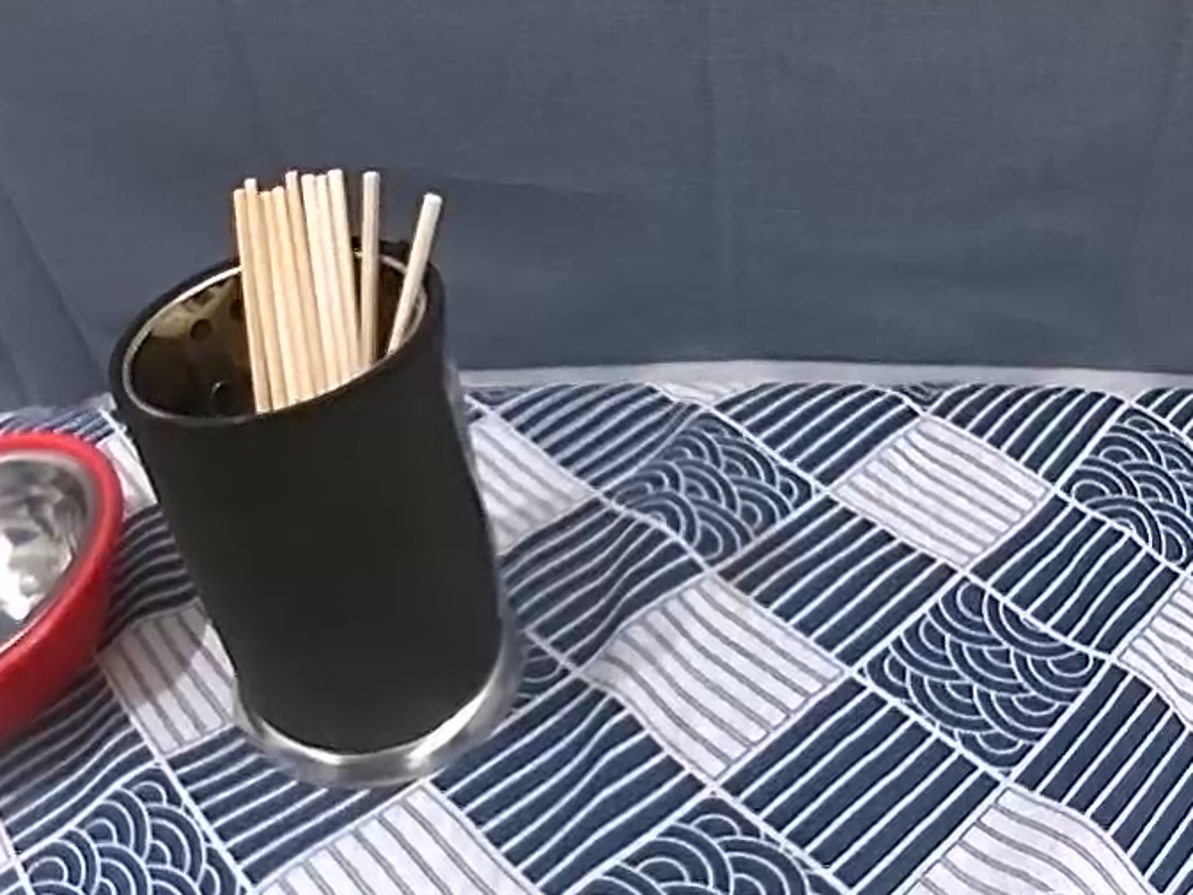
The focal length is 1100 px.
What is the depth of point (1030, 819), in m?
0.350
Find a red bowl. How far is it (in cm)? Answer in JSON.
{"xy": [29, 670], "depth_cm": 39.2}
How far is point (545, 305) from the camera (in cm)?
51.9
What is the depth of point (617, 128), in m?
0.443
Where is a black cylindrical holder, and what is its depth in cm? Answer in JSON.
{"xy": [334, 520], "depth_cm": 31.8}
